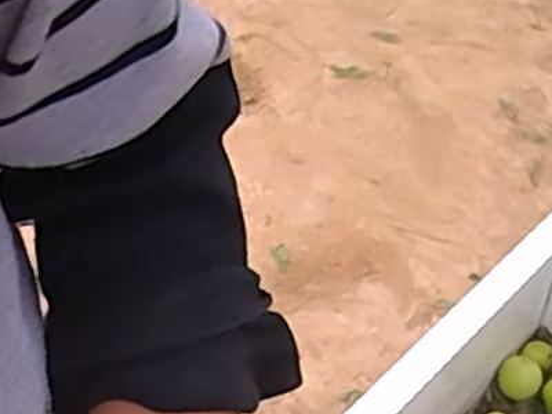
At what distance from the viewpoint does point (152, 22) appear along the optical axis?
0.948 ft

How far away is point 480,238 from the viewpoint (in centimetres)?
160.4

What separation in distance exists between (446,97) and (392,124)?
14.4cm

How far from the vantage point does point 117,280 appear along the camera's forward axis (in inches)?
12.75

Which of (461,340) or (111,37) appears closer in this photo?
(111,37)

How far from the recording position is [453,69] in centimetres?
194.7

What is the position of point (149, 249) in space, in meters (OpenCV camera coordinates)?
(-0.046, 0.016, 0.323)

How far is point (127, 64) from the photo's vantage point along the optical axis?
0.30 meters

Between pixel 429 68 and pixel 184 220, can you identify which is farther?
pixel 429 68

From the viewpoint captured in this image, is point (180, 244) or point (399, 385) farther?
point (399, 385)

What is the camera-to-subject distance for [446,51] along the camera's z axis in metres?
1.99

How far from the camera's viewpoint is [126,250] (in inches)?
12.79

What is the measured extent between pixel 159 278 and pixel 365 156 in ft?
4.69

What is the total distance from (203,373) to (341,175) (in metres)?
1.39

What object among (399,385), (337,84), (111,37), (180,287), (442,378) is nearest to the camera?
(111,37)

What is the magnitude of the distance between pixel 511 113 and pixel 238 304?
1625mm

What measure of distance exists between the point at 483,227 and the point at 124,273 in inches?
54.20

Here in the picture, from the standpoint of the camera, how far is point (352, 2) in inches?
82.14

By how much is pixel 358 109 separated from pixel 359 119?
28 mm

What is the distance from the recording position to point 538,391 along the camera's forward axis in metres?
0.59

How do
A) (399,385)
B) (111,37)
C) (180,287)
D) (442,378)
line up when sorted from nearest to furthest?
(111,37), (180,287), (399,385), (442,378)

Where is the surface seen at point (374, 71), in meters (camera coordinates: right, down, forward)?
(0.214, -0.295, 1.938)

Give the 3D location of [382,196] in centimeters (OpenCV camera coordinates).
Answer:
(20.0, -1.9, 166.5)
